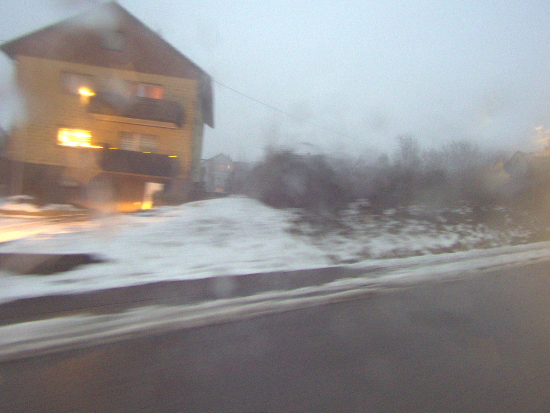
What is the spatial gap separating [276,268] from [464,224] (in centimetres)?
1048

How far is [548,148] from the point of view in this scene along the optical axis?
97.5ft

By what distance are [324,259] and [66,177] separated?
1633cm

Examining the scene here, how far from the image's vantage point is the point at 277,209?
975 centimetres

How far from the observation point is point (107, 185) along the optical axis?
18415mm

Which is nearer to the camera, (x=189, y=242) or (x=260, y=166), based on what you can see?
(x=189, y=242)

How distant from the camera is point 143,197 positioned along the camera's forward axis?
16973 mm

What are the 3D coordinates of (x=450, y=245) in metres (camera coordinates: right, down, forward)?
(6.07, 1.30, 12.04)

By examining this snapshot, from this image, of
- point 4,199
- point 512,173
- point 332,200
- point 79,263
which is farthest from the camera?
point 512,173

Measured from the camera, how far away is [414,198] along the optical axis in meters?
13.4

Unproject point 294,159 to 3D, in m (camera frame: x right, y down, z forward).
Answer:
(0.59, -1.41, 10.58)

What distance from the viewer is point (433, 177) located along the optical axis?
1469 centimetres

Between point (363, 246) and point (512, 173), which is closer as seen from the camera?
point (363, 246)

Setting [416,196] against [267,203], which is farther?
[416,196]

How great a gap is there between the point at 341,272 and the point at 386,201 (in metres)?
6.09

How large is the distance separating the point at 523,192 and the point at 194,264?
22.7m

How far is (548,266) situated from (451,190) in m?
5.56

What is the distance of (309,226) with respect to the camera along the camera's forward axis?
30.8 ft

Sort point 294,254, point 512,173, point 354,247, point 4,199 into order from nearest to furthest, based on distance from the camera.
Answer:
1. point 294,254
2. point 354,247
3. point 4,199
4. point 512,173

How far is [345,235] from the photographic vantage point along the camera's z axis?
989 centimetres

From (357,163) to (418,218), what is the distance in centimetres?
323

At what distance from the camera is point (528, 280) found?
7707mm

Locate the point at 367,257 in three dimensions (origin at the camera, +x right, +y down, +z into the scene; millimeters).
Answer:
(2550, 1342, 9413)
